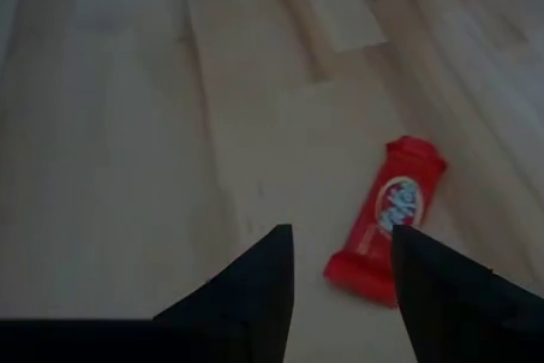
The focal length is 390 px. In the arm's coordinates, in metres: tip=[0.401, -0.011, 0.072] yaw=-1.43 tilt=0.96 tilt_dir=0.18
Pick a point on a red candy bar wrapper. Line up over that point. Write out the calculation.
Red candy bar wrapper: at (358, 269)
Spot straight below the gripper: (344, 318)
Offset right in the picture ≈ 0.007 m
Offset up in the picture ≈ 0.019 m
Picture right, in the arm's axes = (cos(yaw), sin(yaw)) = (cos(-1.43), sin(-1.43)) = (0.140, -0.990)
Picture up, in the arm's axes = (-sin(yaw), cos(yaw)) = (0.990, 0.140)
Move = offset right × picture right + offset up × picture up = 0.007 × (0.140, -0.990) + 0.019 × (0.990, 0.140) = (0.020, -0.004) m
New position = tip + move = (0.401, -0.011) + (0.020, -0.004) = (0.421, -0.015) m
Length of the move = √(0.020² + (-0.004)²) = 0.02040 m
Lined up before moving (within 0.02 m)? 0.02040 ≥ 0.02, so no
